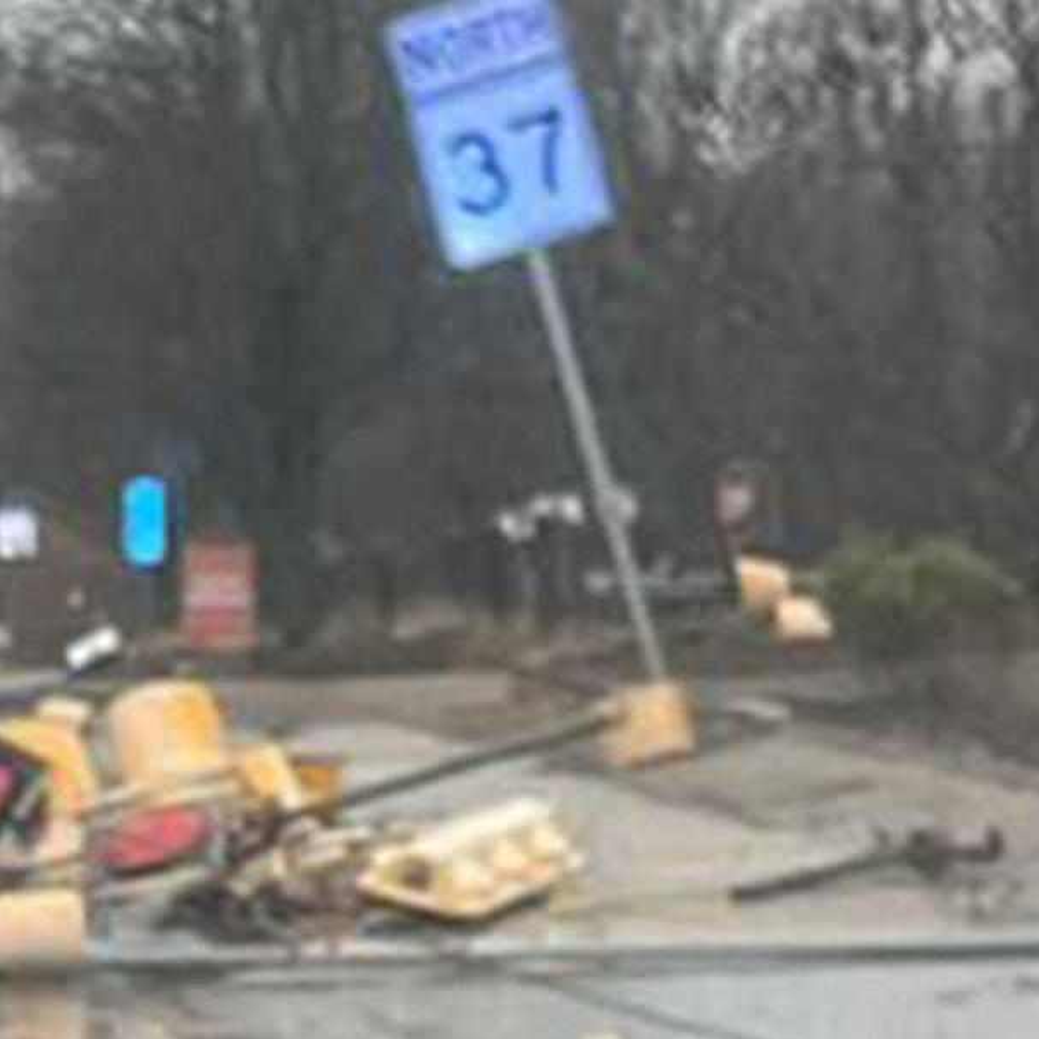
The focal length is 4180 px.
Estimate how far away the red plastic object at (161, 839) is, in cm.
1439.8
